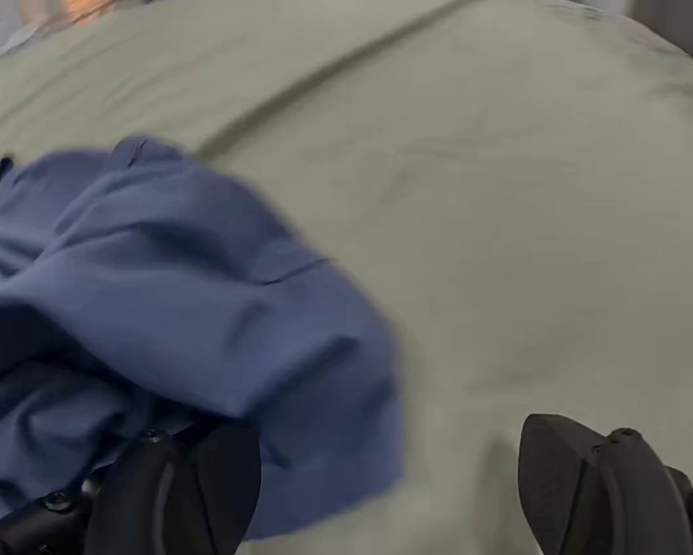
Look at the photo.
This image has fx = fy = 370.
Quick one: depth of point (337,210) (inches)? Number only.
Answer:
6.4
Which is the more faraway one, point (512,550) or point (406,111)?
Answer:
point (406,111)
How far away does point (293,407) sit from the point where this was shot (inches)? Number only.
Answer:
4.2
